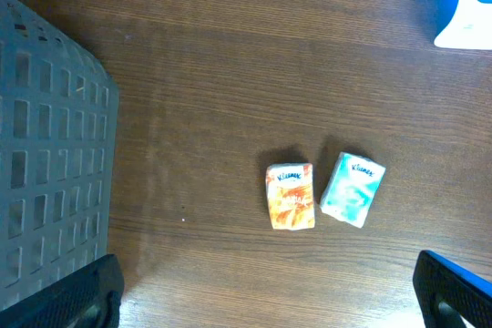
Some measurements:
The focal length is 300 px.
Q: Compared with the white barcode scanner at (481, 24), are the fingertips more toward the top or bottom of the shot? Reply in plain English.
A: The fingertips are closer to the bottom edge than the white barcode scanner at (481, 24).
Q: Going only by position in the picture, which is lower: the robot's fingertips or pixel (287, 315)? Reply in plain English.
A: Pixel (287, 315) is lower in the picture.
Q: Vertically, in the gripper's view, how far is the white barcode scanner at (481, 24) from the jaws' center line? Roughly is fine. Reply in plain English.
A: Moving 70mm up aligns it.
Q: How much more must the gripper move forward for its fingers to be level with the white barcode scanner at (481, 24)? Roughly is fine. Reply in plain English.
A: Around 267mm forward.
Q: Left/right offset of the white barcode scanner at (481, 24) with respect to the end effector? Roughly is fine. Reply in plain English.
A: Approximately 219mm to the right.
